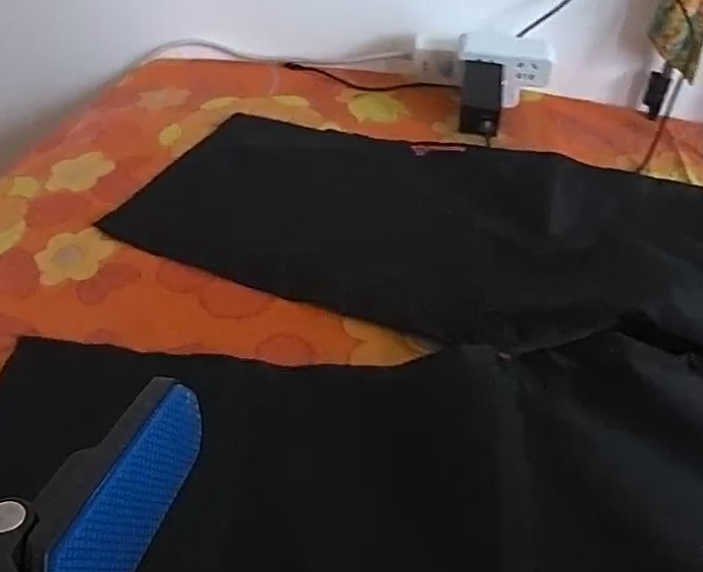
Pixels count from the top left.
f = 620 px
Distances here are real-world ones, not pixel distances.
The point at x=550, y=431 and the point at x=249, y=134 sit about 0.38 m from each other.
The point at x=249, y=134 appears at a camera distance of 0.55 m.
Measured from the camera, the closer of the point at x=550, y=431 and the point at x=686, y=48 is the point at x=550, y=431.
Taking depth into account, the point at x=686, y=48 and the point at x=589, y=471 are 0.46 m apart.
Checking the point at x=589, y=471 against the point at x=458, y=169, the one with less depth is the point at x=589, y=471.
